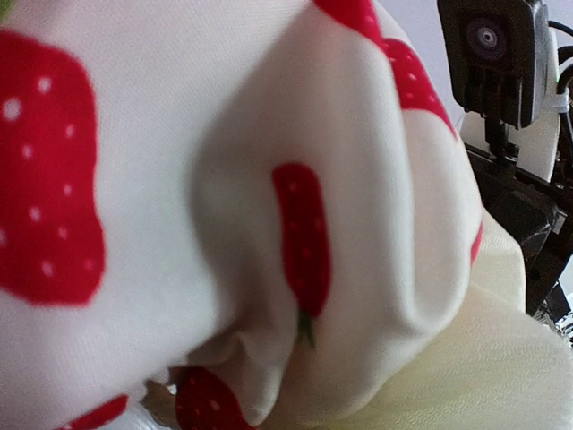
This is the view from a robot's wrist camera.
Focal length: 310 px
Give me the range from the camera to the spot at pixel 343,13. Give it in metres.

0.045 metres

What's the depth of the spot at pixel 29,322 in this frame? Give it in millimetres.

34 millimetres

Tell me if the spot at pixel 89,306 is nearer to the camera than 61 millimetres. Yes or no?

Yes

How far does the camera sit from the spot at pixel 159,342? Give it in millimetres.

47 millimetres

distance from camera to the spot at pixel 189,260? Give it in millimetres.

50 millimetres

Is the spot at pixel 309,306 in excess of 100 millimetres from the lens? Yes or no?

No

